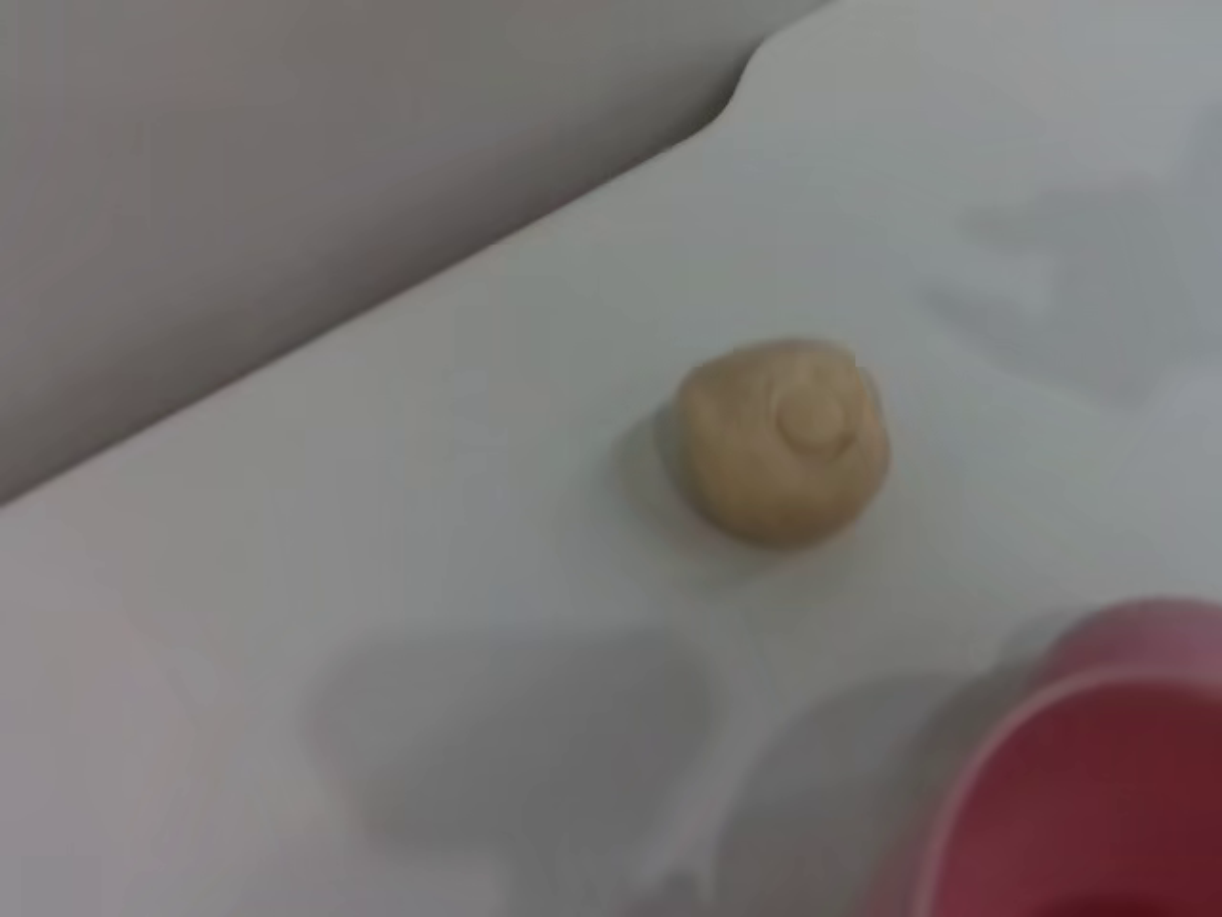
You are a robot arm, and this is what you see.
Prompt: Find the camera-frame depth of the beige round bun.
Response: roughly 30.0 cm

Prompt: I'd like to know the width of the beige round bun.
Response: roughly 5.2 cm

